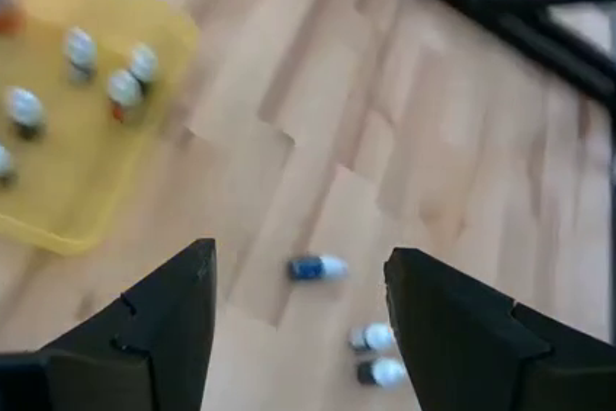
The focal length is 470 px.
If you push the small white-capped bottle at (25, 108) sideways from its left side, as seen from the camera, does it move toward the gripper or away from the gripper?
toward the gripper
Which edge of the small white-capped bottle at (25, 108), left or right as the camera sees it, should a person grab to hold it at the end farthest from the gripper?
left
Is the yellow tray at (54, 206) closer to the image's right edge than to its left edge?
no
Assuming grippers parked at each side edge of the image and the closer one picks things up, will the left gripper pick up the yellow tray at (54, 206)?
yes
